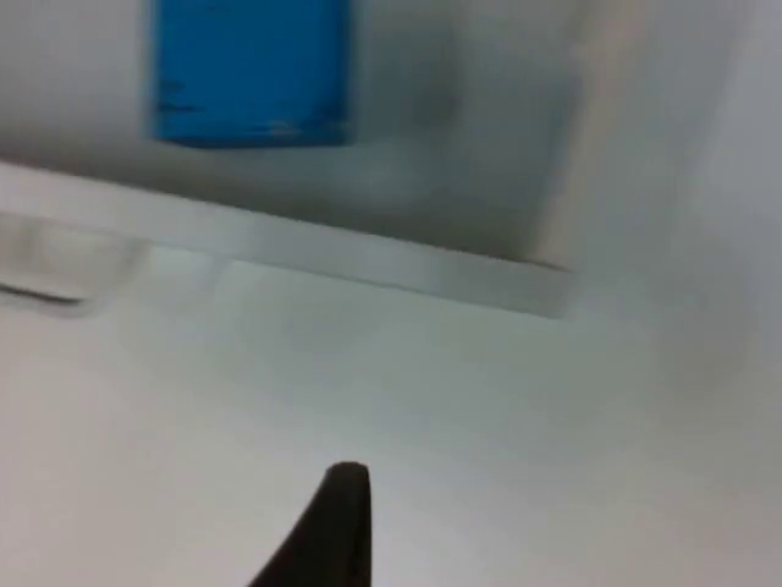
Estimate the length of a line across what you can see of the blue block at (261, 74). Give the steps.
Real size ≈ 4.9 cm
Edge pixels: (153, 74), (348, 74)
Size in the image = 348 - 153 = 195 px
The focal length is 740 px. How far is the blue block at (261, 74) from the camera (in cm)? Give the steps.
Depth = focal length * real size / size in the image = 740 * 4.9 / 195 = 18.6 cm
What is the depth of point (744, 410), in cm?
25.6
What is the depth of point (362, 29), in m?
0.256
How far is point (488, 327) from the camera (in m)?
0.255
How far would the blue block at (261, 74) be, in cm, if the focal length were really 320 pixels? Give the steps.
Depth = focal length * real size / size in the image = 320 * 4.9 / 195 = 8.0 cm
